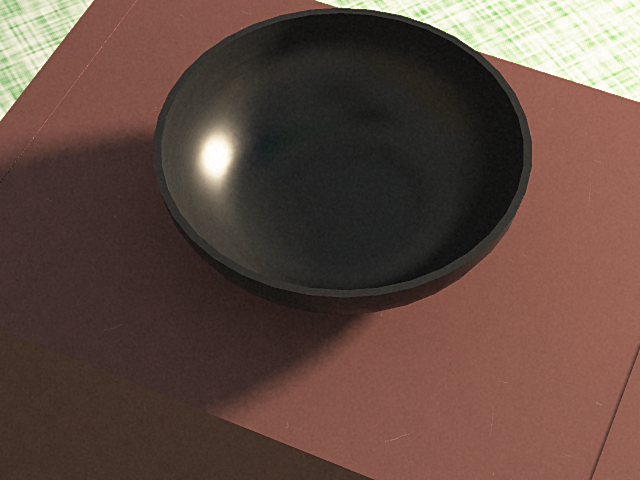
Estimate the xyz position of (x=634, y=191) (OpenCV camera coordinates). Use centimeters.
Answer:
(12.4, -1.9, 55.7)

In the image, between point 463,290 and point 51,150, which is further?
point 51,150

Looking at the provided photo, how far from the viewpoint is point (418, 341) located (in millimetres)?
515

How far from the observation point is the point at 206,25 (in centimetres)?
61.2

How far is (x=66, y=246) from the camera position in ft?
1.774

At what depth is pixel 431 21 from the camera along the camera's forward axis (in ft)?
4.004

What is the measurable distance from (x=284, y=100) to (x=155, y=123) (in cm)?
5.5

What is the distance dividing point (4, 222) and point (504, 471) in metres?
0.214

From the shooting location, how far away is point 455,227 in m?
0.535

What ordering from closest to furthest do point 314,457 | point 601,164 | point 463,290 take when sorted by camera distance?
1. point 314,457
2. point 463,290
3. point 601,164

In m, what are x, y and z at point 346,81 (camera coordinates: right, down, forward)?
(0.011, -0.064, 0.569)

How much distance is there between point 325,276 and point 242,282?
0.165 feet

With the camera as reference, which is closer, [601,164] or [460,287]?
[460,287]

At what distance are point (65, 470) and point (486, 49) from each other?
70.2 centimetres

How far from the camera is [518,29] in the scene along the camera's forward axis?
47.82 inches

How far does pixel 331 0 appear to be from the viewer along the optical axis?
1.236 metres

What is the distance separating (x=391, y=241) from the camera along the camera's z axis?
537 millimetres
